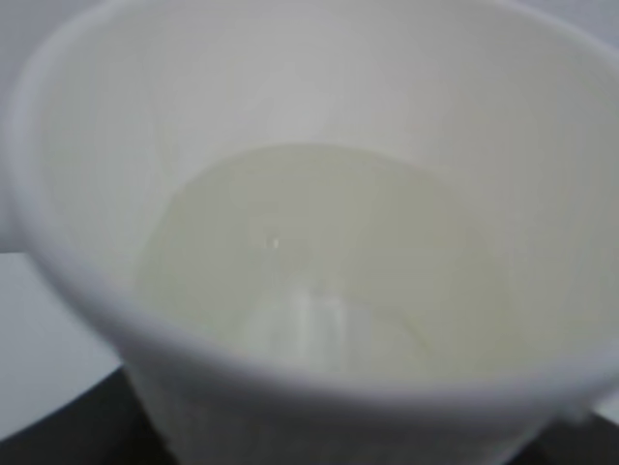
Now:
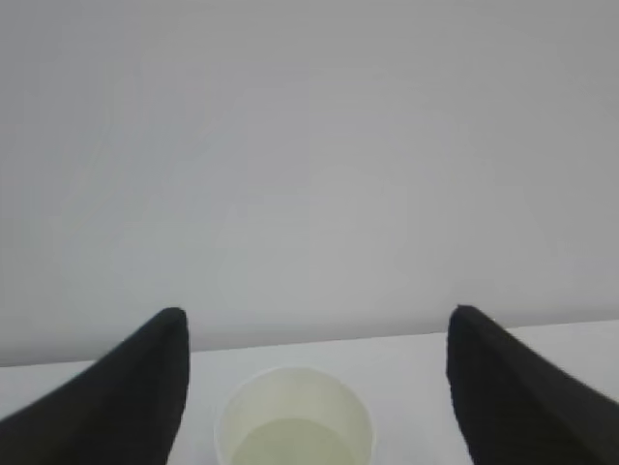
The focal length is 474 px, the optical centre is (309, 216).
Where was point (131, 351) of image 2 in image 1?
on the gripper
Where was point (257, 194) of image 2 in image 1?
out of view
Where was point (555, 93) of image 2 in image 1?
out of view
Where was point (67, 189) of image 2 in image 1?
out of view
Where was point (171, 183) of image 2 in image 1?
out of view
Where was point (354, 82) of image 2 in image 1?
out of view
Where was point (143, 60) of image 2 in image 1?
out of view
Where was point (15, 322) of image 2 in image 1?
out of view
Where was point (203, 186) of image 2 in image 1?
out of view
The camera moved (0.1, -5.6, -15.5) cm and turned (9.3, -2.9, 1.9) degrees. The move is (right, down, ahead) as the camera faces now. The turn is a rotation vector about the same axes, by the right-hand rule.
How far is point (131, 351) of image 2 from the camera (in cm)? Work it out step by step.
Match in image 1: it moves with the camera, so can't triangulate
Depth ≈ 8.9 cm
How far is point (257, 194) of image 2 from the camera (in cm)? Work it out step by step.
Match in image 1: out of view, so can't triangulate
Depth ≈ 42.5 cm
